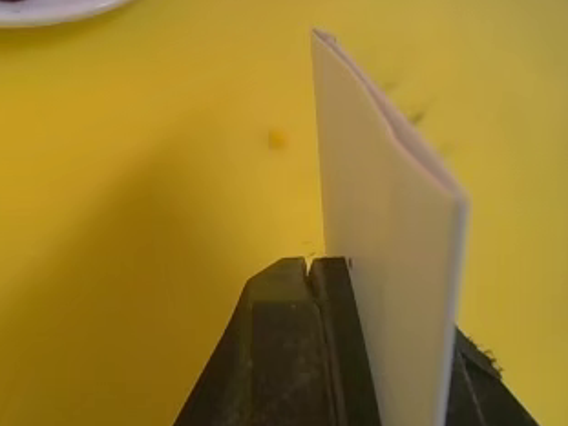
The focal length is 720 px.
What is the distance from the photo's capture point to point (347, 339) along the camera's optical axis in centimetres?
7.1

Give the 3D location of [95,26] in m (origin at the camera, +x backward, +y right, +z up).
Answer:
(-0.143, -0.038, 0.037)

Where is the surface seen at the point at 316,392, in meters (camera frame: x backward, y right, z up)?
(-0.066, 0.003, -0.016)

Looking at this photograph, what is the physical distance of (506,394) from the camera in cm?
7.1

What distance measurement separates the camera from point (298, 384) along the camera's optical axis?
2.61 inches

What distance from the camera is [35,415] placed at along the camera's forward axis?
10.3cm

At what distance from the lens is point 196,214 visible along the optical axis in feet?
0.441

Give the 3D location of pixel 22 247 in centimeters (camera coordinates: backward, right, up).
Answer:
(-11.3, -4.2, -0.5)

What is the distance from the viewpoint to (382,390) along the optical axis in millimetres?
65

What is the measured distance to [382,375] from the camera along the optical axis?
65 millimetres

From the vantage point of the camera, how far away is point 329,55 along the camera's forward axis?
8.7cm

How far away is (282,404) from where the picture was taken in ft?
0.211
